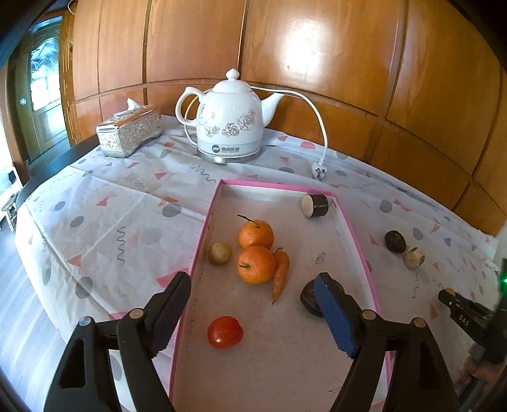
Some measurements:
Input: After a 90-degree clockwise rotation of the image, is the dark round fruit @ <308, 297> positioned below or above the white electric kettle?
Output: below
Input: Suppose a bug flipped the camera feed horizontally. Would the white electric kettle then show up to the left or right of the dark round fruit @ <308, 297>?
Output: right
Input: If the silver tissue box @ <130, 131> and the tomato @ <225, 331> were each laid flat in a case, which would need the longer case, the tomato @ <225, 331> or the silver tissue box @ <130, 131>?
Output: the silver tissue box
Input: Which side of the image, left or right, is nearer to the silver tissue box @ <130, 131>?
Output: left
